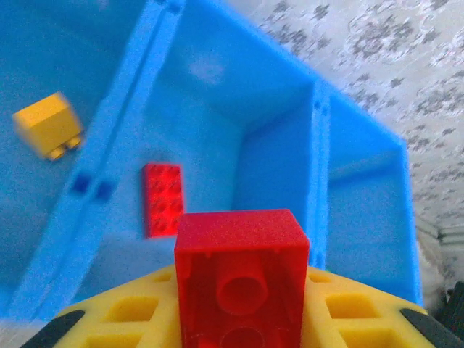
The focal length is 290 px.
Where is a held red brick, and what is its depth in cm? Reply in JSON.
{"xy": [241, 269], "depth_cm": 6.5}
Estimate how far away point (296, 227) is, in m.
0.072
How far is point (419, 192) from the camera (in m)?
0.497
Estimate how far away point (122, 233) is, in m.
0.237
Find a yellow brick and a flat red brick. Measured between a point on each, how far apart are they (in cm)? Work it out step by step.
Yellow brick: at (47, 125), depth ≈ 20.1 cm
Flat red brick: at (161, 199), depth ≈ 24.3 cm
Offset across the image ≈ 9.1 cm
Depth offset = 24.3 − 20.1 = 4.2 cm
Distance = √(offset across the image² + depth offset²) = √(9.1² + 4.2²) = 10.0 cm
